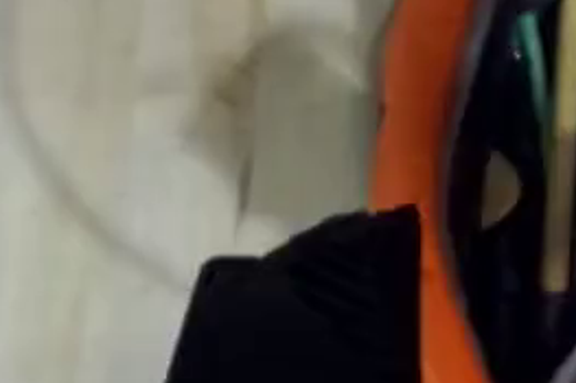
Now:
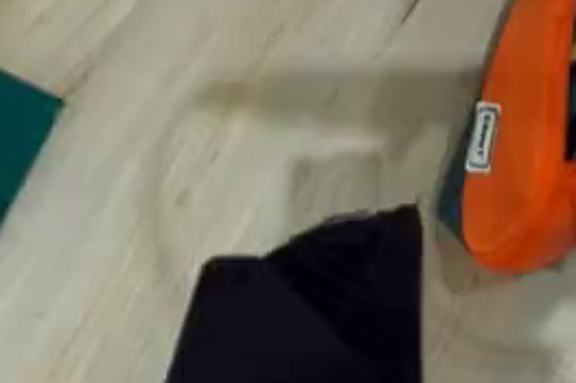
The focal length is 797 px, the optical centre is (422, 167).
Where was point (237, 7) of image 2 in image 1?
[10, 293]
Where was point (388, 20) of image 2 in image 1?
[219, 228]
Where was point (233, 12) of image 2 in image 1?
[7, 301]
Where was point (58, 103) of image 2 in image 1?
out of view
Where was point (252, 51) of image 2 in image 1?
[59, 340]
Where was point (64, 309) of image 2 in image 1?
out of view
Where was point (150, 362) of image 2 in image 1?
out of view
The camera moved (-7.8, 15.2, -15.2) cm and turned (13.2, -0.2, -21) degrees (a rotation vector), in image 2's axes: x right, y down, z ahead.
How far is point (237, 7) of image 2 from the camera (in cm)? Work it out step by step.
Match in image 1: (10, 293)
Lens distortion: small
With the camera's turn undone = (10, 293) rotated by (-13.2, 0.2, 21) degrees = (-56, 319)
Shift in y = 319 - 7 = 312 px
Pixels from centre = 319 - 167 = 152 px
Depth = (focal length · move down - pixels from centre · move ahead) / shift = (797 · 15.2 - 152 · (-15.2)) / 312 = (12114.4 - (-2310.4)) / 312 = 14424.8 / 312 = 46.2 cm
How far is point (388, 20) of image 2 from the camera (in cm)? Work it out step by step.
Match in image 1: (219, 228)
Lens distortion: small
With the camera's turn undone = (219, 228) rotated by (-13.2, 0.2, 21) degrees = (172, 334)
Shift in y = 334 - 20 = 314 px
Pixels from centre = 334 - 167 = 167 px
Depth = (focal length · move down - pixels from centre · move ahead) / shift = (797 · 15.2 - 167 · (-15.2)) / 314 = (12114.4 - (-2538.4)) / 314 = 14652.8 / 314 = 46.7 cm
